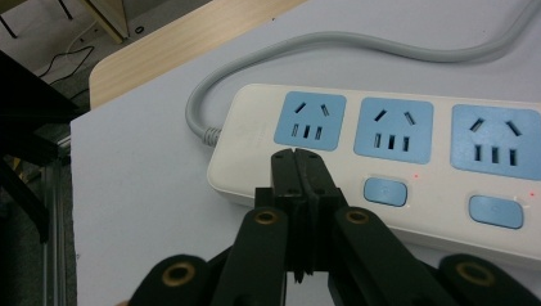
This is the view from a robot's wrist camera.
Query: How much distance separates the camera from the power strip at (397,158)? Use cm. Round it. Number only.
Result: 13
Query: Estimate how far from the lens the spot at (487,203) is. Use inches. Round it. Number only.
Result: 4
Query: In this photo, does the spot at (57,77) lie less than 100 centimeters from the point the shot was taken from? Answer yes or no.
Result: No
